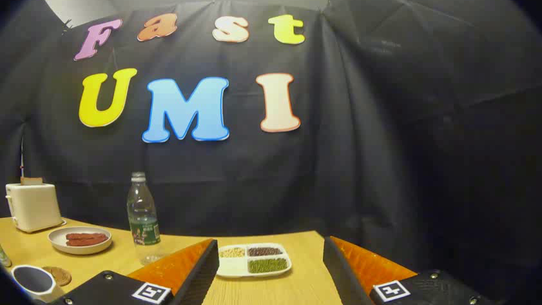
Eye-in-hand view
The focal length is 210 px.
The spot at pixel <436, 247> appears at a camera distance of 45.4 centimetres.
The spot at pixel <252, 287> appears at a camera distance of 28.4 centimetres.
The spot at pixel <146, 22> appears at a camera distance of 77.7 centimetres.
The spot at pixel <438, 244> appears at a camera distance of 45.1 centimetres.
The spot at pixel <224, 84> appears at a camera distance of 82.3 centimetres.
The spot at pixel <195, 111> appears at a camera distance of 77.7 centimetres.
